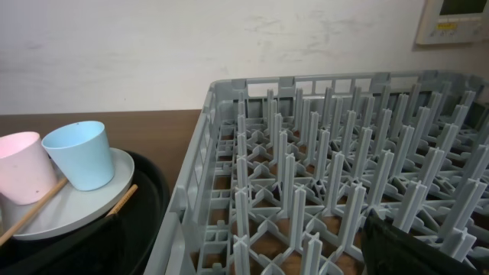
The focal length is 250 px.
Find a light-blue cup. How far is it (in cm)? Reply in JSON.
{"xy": [72, 146], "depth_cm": 31.8}
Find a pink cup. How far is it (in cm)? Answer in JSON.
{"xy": [27, 176], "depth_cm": 32.8}
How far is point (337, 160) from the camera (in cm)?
26.7
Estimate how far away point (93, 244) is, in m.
0.08
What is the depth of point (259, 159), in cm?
40.1
